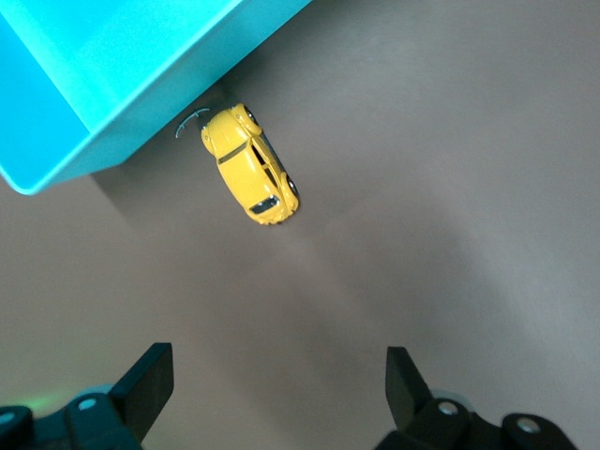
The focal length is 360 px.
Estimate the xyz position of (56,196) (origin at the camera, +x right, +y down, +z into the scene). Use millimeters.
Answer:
(-257, -34, 376)

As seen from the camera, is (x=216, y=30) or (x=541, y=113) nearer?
(x=216, y=30)

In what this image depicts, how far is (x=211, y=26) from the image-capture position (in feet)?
0.685

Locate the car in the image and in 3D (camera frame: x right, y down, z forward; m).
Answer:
(250, 166), at (-0.042, -0.051, 0.295)

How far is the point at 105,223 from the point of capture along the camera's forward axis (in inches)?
14.75

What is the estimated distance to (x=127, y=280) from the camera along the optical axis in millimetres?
389

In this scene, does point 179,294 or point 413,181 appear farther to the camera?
point 179,294

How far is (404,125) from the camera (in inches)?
11.69

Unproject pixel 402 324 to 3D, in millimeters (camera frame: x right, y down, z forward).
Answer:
(95, 91, 346)

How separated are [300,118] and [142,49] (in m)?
0.156

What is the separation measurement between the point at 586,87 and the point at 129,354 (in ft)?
1.649

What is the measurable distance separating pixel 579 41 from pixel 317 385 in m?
0.373

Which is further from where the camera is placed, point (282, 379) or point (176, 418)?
point (176, 418)

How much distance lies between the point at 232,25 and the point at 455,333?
0.313 meters

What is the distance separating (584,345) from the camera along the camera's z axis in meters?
0.320

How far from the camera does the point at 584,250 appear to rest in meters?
0.298

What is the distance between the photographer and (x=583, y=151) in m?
0.279

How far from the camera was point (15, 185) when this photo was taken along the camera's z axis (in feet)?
0.858
